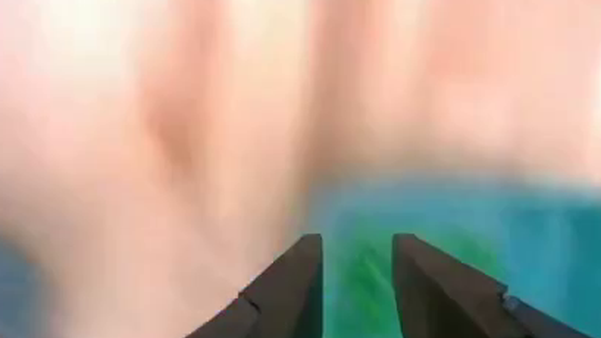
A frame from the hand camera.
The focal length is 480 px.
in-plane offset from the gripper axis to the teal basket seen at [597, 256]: right: 0.119 m, down: 0.051 m
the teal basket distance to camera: 0.215 m
